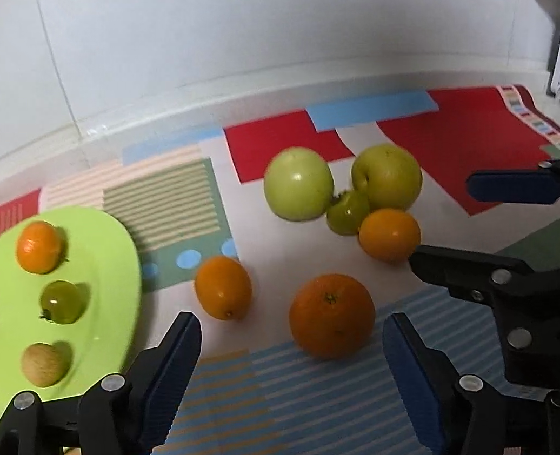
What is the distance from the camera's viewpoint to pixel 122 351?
5.84 inches

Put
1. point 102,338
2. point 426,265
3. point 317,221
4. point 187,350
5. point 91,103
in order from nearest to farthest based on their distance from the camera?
point 187,350 < point 426,265 < point 102,338 < point 317,221 < point 91,103

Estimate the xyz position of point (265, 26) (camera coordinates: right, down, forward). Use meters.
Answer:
(-0.016, -0.196, 0.283)

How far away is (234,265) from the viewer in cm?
17.8

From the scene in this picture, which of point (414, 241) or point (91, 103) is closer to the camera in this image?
point (414, 241)

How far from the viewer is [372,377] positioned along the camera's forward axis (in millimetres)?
147

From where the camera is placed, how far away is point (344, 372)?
0.151 metres

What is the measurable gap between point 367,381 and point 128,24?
1.086 ft

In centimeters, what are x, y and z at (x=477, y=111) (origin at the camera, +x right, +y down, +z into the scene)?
(23.6, -14.1, 33.1)

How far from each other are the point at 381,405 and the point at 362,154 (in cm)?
15.5

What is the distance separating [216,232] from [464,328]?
17.3 centimetres

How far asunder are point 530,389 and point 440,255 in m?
0.104

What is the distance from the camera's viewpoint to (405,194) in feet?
0.678

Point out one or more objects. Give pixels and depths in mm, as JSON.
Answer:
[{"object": "white tiled wall", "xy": [268, 27], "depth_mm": 284}, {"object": "green plate", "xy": [108, 262], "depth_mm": 199}, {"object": "green tomato", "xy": [347, 213], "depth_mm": 206}]

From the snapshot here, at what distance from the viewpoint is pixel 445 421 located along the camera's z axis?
0.187 ft

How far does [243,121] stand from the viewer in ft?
1.061

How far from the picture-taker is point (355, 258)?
204 millimetres

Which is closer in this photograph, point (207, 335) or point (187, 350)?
point (187, 350)
